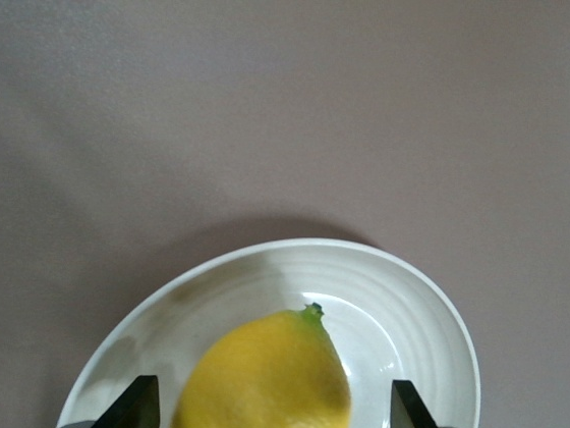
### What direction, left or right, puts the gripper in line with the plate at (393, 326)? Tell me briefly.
Right for the plate at (393, 326).

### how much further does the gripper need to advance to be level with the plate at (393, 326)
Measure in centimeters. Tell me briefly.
3.3 cm ahead.

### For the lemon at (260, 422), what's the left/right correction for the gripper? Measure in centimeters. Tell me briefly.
0.4 cm to the left, approximately.

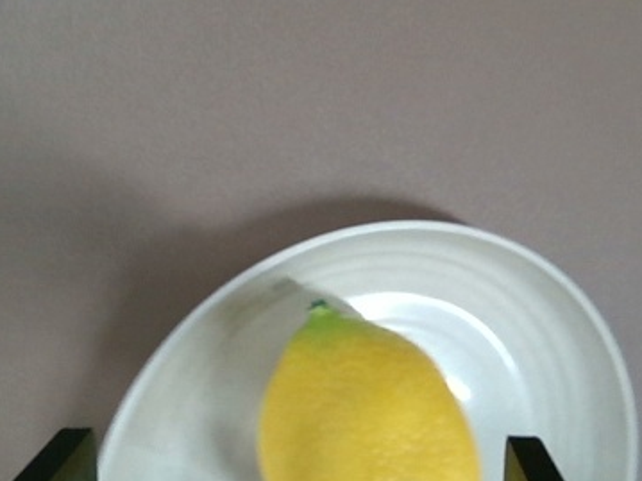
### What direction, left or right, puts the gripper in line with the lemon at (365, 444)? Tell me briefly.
Right for the lemon at (365, 444).

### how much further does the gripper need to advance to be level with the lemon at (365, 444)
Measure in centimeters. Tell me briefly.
1.3 cm ahead.

